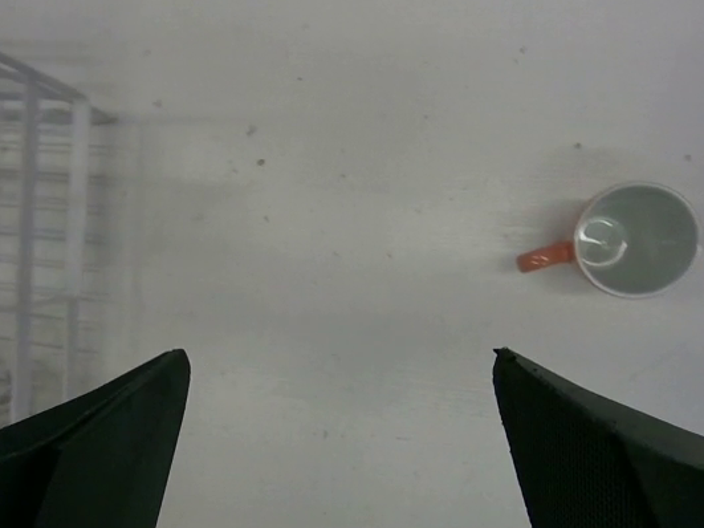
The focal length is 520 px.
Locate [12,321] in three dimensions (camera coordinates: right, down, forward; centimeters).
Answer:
(-31.7, 5.4, 47.5)

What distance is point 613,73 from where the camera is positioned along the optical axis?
0.379 metres

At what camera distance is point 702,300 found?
374 millimetres

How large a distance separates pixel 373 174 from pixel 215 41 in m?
0.174

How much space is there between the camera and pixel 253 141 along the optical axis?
431 mm

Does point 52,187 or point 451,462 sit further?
point 52,187

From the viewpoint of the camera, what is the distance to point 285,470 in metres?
0.432

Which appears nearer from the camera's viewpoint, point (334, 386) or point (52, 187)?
point (334, 386)

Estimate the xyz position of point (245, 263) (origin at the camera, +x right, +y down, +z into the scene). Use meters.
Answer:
(-0.089, 0.000, 0.434)

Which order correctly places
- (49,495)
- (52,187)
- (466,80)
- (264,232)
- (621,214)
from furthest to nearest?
1. (52,187)
2. (264,232)
3. (466,80)
4. (621,214)
5. (49,495)

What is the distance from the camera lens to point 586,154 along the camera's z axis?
385 mm

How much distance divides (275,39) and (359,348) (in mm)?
259

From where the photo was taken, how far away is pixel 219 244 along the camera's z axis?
1.438 feet

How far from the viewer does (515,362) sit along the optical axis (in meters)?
0.133

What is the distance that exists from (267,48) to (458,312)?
26.1 cm

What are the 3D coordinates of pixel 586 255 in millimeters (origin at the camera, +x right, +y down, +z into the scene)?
(173, -6, 386)

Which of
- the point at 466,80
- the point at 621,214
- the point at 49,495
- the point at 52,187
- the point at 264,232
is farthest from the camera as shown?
the point at 52,187

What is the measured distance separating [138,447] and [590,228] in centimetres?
36.0

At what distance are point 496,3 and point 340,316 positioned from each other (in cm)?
26.5

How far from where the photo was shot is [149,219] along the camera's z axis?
44.9cm

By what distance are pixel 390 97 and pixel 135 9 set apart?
0.773ft

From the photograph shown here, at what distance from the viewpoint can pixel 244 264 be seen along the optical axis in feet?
1.425

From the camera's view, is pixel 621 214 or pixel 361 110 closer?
pixel 621 214
